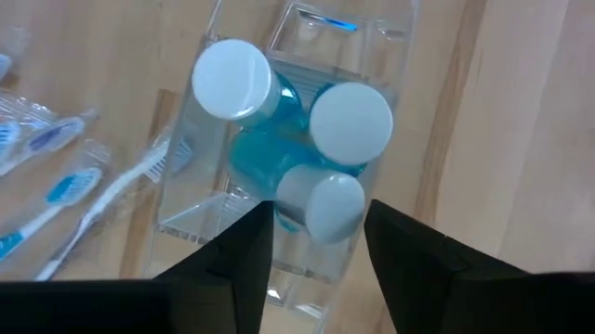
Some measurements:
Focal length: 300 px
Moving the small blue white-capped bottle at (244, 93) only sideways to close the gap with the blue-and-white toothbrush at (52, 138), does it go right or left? left
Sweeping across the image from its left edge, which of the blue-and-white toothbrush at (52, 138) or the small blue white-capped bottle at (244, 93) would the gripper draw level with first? the blue-and-white toothbrush
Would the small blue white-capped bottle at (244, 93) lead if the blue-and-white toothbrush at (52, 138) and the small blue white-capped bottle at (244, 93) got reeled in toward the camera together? yes
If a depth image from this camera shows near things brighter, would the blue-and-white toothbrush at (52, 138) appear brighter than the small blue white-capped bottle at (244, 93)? no
